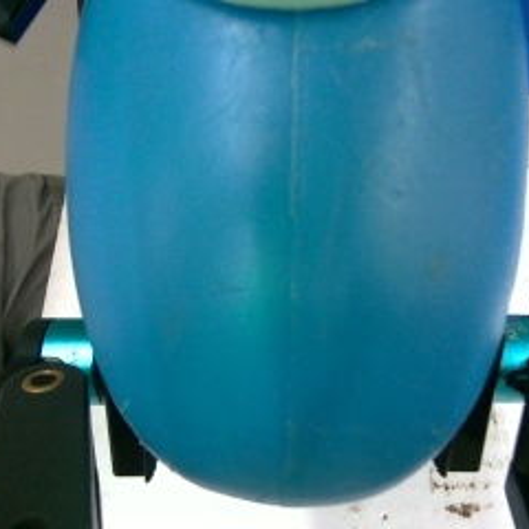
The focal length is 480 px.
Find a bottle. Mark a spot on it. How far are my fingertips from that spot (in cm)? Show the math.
Where the fingertips would meet: pixel (266, 291), depth: about 11.2 cm
Bottle: pixel (298, 137), depth: about 4.7 cm
Ahead = object depth - fingertip depth = 4.7 - 11.2 = -6.5 cm
Right of the fingertips: about -0.2 cm
Down from the fingertips: about -1.9 cm
Straight-line distance = sqrt(ahead^2 + right^2 + down^2) = sqrt((-6.5)^2 + (-0.2)^2 + (-1.9)^2) = 6.8 cm
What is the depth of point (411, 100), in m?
0.05
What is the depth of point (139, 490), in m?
0.26
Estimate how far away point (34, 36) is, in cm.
122.3
